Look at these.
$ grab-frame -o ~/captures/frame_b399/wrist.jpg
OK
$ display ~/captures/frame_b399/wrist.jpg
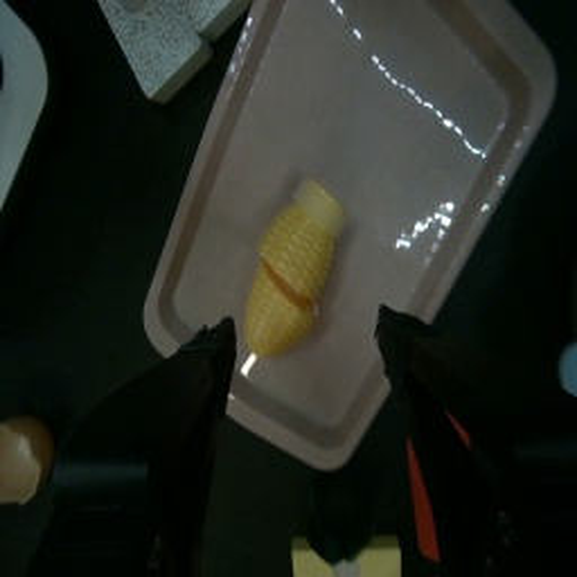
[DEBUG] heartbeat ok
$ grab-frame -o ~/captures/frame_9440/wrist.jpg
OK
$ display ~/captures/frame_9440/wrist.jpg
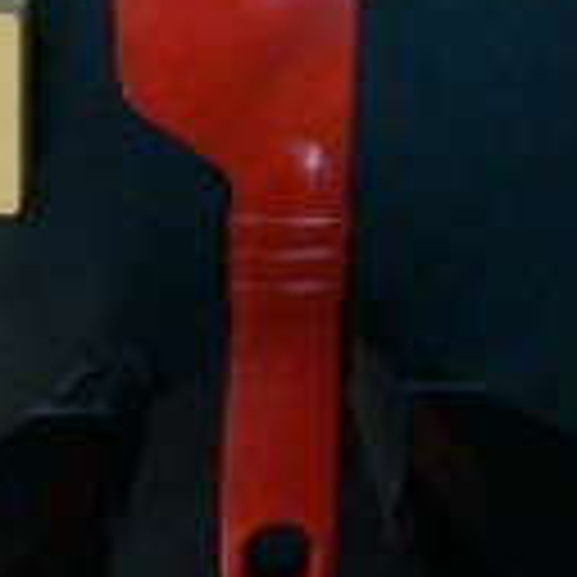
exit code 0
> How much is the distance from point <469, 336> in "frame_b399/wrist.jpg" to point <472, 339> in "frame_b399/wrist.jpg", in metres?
About 0.002 meters.
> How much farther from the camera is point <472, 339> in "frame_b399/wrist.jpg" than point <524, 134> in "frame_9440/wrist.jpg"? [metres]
0.124 meters.
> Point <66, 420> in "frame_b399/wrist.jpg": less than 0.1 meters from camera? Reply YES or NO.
NO.
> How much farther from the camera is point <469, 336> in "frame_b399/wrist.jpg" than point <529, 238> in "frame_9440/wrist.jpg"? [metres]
0.116 meters.
